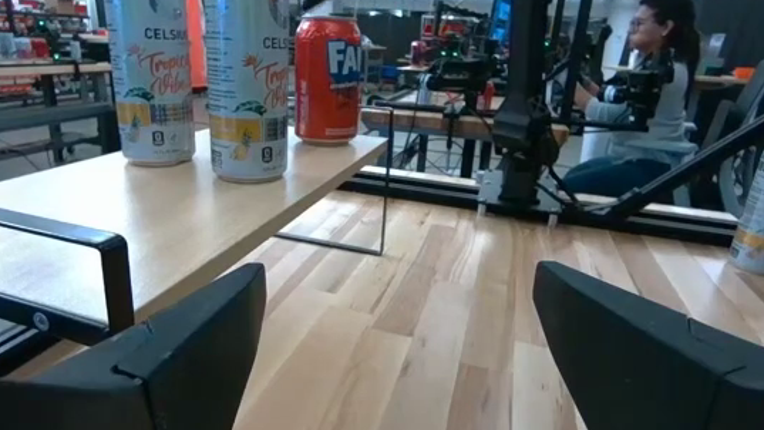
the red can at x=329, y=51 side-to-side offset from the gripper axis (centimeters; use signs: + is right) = -4.4
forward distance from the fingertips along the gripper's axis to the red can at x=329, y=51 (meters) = 0.361
